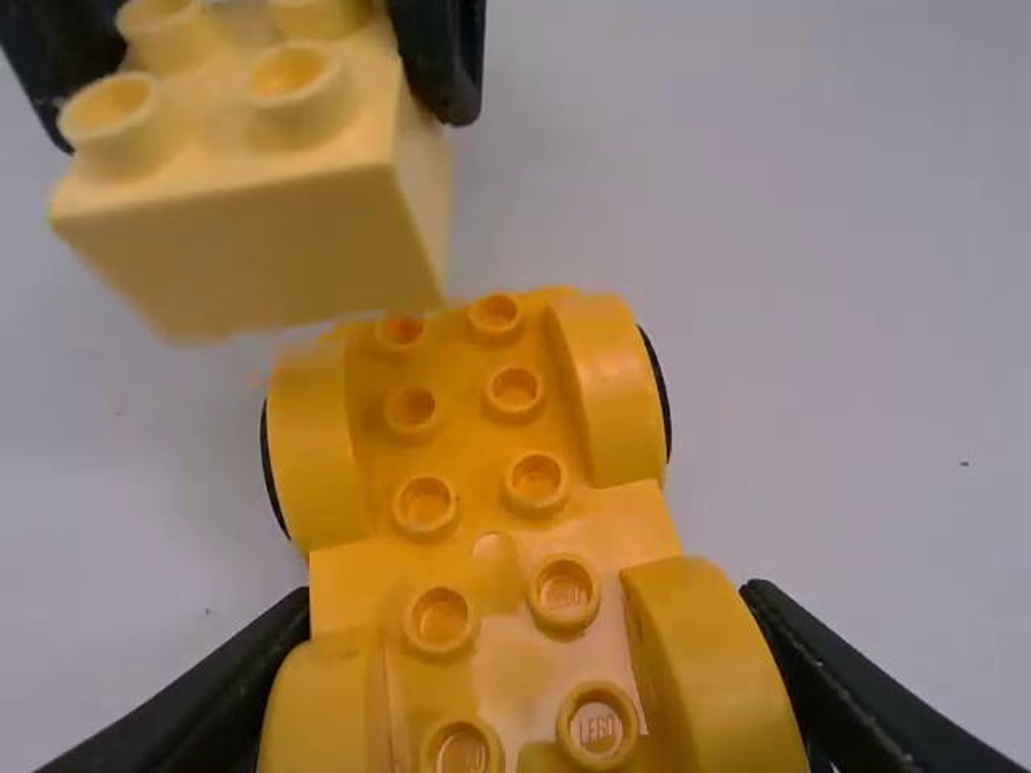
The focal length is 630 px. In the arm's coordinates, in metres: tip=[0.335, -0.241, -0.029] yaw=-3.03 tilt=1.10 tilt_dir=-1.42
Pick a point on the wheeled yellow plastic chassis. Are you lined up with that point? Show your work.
Wheeled yellow plastic chassis: pixel (492, 538)
Spot straight below the gripper: (532, 620)
Gap right in the image ≈ -0.004 m
Gap up in the image ≈ 0.007 m
Image right, in the arm's axes = (cos(yaw), sin(yaw)) = (cos(-3.03), sin(-3.03)) = (-0.994, -0.111)
Image up, in the arm's axes = (-sin(yaw), cos(yaw)) = (0.111, -0.994)
Move = gap right × image right + gap up × image up = -0.004 × (-0.994, -0.111) + 0.007 × (0.111, -0.994) = (0.005, -0.007) m
Target = tip + move = (0.335, -0.241) + (0.005, -0.007) = (0.340, -0.248) m
Length of the move = √(0.005² + (-0.007)²) = 0.009 m
Lined up (within 0.02 m)? 0.009 < 0.02, so yes
